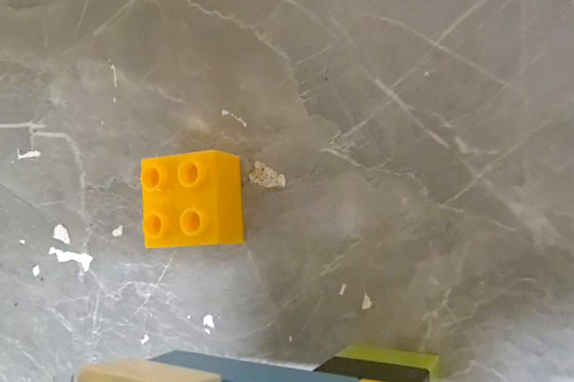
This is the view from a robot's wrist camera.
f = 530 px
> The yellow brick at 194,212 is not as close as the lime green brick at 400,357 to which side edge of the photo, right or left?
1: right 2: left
1
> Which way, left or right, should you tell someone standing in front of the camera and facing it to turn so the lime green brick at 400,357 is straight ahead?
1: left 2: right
1
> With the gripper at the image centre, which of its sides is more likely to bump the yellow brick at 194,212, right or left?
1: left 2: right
1
